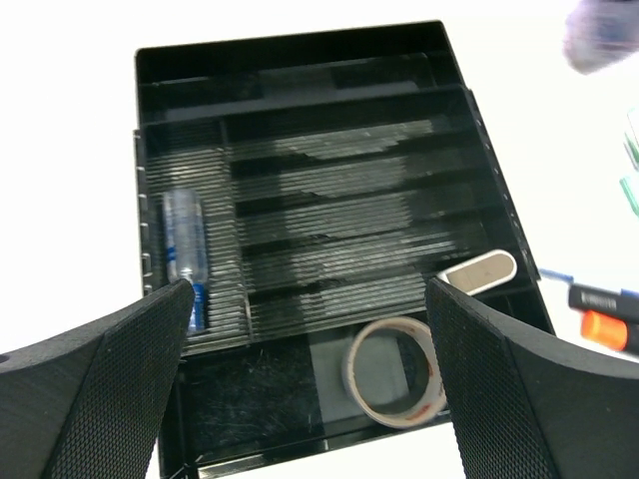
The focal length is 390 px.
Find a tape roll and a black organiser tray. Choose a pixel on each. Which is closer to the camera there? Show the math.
Tape roll: at (431, 403), depth: about 30.9 cm
Black organiser tray: at (333, 150), depth: about 40.2 cm
Comparison: 30.9 < 40.2
Closer to the camera: tape roll
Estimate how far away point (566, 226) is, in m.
0.407
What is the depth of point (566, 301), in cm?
38.1
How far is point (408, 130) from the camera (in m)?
0.416
